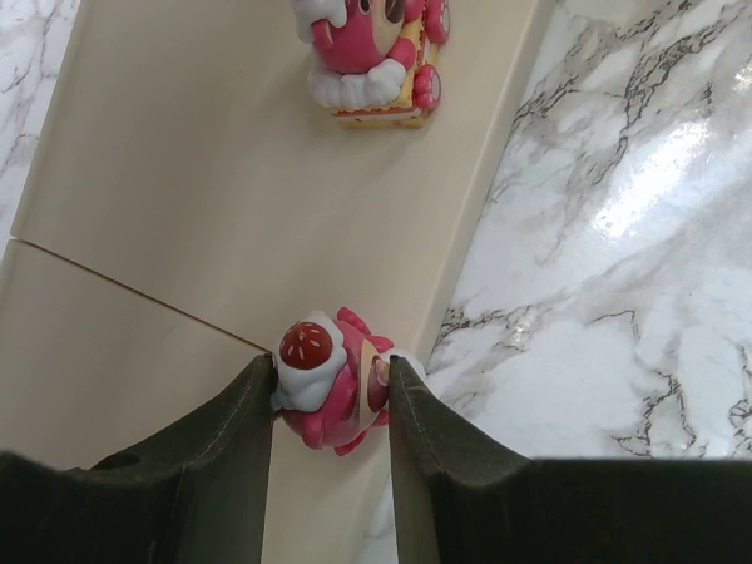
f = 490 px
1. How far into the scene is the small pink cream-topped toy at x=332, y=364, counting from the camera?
0.128m
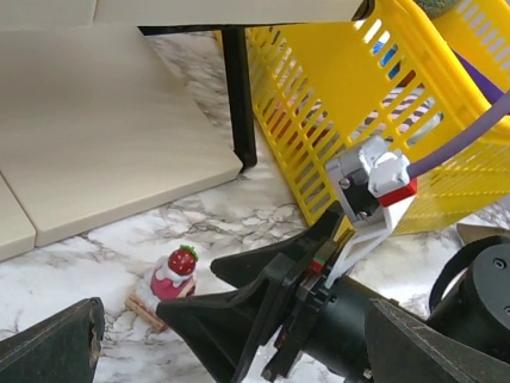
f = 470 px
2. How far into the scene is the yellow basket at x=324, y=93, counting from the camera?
0.481m
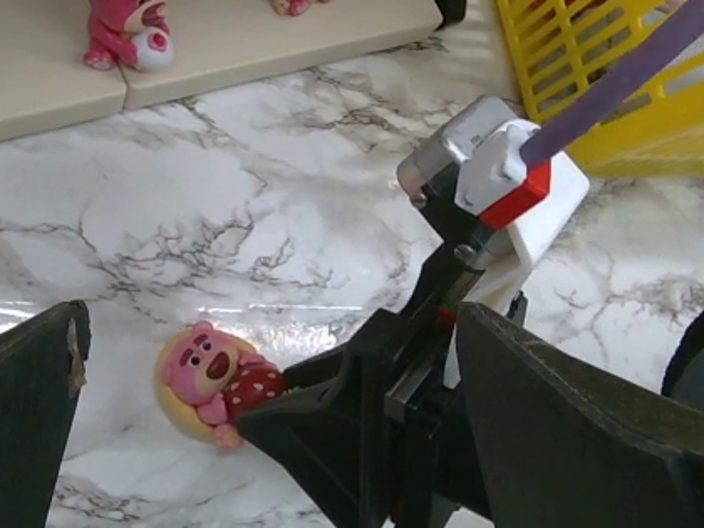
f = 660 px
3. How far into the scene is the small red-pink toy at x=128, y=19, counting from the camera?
0.305m
